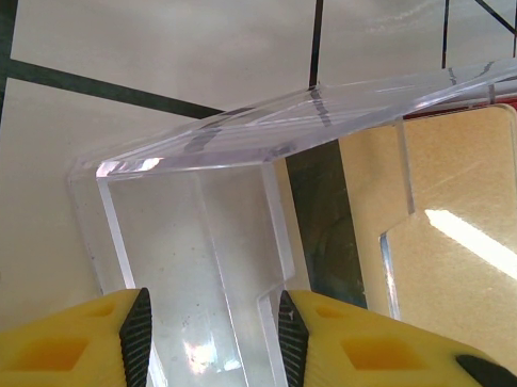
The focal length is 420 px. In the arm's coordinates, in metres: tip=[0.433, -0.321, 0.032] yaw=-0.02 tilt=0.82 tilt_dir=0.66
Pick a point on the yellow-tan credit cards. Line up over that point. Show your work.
Yellow-tan credit cards: pixel (466, 250)
Spot straight below the gripper: (164, 288)
Offset right in the image ≈ 0.048 m
Offset up in the image ≈ 0.013 m
Image right, in the arm's axes = (cos(yaw), sin(yaw)) = (cos(-0.02), sin(-0.02)) = (1.000, -0.020)
Image up, in the arm's axes = (-sin(yaw), cos(yaw)) = (0.020, 1.000)
Move = offset right × image right + offset up × image up = 0.048 × (1.000, -0.020) + 0.013 × (0.020, 1.000) = (0.048, 0.012) m
Target = tip + move = (0.433, -0.321) + (0.048, 0.012) = (0.481, -0.309) m
Distance to move = √(0.048² + 0.012²) = 0.049 m
Lined up to begin with (within 0.02 m)? 0.049 ≥ 0.02, so no
